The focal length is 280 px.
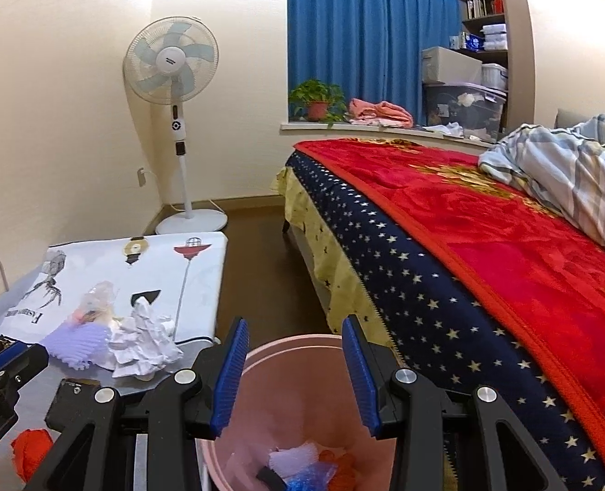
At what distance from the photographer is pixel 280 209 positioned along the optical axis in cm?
168.0

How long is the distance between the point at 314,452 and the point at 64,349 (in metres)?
0.436

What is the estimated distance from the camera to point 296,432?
0.417 m

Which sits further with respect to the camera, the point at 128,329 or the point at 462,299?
the point at 128,329

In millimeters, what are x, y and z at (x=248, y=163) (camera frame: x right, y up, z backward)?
(-304, 472, -1537)

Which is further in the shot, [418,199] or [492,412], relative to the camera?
[418,199]

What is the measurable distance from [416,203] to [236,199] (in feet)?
4.425

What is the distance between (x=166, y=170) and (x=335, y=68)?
1.505 metres

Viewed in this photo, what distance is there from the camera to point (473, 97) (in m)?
1.611

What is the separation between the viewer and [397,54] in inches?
74.35

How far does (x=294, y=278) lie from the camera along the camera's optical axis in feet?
3.578

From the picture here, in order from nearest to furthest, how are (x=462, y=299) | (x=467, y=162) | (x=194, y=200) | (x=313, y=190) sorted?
(x=462, y=299) < (x=313, y=190) < (x=467, y=162) < (x=194, y=200)

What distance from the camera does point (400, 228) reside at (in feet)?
1.178

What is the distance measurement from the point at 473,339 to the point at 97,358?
407 millimetres

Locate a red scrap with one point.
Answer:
(31, 452)

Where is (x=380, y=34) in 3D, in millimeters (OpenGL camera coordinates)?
(664, 1763, -1776)

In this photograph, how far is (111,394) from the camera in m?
0.059

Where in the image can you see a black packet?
[69, 401]

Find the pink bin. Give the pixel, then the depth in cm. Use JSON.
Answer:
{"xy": [295, 395], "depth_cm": 36.7}

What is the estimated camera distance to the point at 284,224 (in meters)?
1.402

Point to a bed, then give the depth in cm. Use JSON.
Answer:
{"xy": [477, 254], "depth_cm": 26.9}
